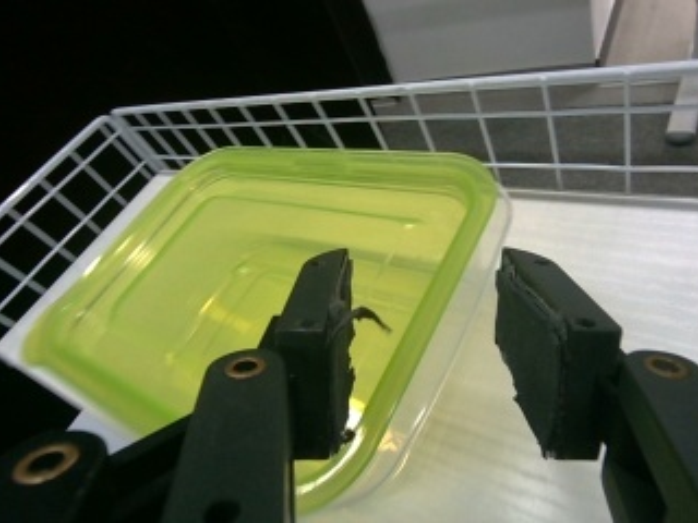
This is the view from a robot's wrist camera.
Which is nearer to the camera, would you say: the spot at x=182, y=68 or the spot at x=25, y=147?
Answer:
The spot at x=25, y=147
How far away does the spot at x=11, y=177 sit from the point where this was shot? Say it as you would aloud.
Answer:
One hundred centimetres
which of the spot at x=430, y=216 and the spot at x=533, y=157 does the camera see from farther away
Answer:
The spot at x=533, y=157
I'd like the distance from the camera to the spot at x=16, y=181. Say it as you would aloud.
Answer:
One hundred one centimetres
